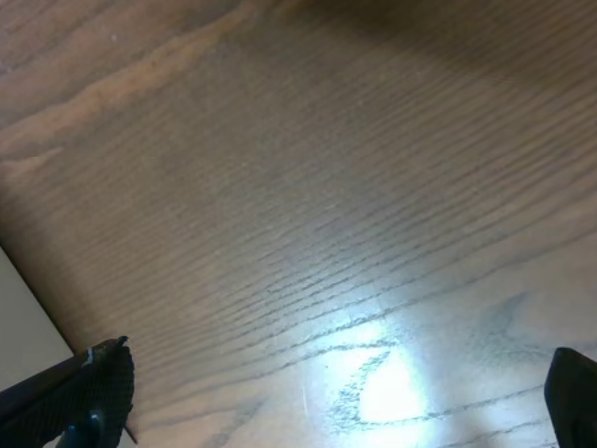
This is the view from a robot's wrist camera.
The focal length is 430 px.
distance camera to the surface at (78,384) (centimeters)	8.1
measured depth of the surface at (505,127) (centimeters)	19.9
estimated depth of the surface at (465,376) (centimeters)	23.1
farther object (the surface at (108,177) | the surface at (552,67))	surface at (108,177)
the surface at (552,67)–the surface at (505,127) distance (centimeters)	3.3
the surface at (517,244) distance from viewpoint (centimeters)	21.0
